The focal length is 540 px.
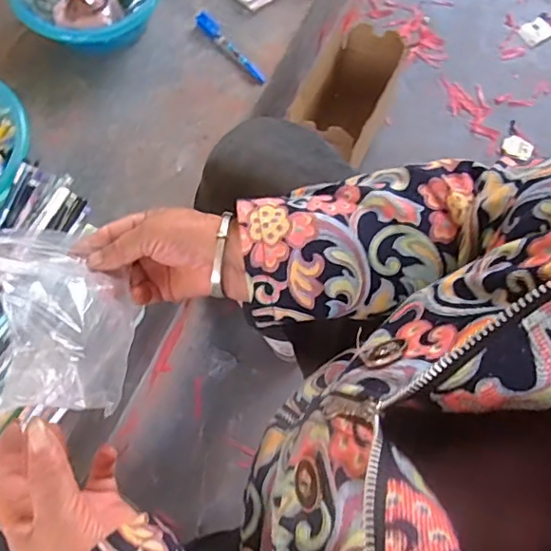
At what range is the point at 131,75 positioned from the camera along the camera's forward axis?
0.827 meters

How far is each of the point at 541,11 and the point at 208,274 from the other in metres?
1.104

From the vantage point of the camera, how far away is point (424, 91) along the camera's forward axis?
1.053 meters

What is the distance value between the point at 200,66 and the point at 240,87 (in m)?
0.074

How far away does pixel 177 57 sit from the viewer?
842 mm

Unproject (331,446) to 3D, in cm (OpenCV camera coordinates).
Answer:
(2.5, 7.7, 24.1)

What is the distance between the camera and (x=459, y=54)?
3.601 ft

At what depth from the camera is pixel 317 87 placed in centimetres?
88.4

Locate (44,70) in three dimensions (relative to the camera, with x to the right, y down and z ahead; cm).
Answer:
(-34.7, -30.7, 80.9)

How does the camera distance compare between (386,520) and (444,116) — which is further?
(444,116)

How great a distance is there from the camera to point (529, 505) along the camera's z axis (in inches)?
7.42

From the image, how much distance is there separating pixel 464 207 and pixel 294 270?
12.8 centimetres

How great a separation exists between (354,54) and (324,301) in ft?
2.230

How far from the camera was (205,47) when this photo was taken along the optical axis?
2.800 feet

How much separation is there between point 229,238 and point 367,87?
699 mm

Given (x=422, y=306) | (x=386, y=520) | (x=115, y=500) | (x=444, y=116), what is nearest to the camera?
(x=386, y=520)

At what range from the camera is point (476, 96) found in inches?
41.77

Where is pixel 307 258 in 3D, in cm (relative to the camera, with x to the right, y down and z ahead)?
(2.3, -1.2, 39.2)

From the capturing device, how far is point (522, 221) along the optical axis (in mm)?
307

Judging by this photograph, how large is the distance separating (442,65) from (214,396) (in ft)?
2.572

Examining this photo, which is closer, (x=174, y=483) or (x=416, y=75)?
(x=174, y=483)

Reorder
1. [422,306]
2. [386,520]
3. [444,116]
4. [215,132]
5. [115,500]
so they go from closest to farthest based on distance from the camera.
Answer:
1. [386,520]
2. [422,306]
3. [115,500]
4. [215,132]
5. [444,116]
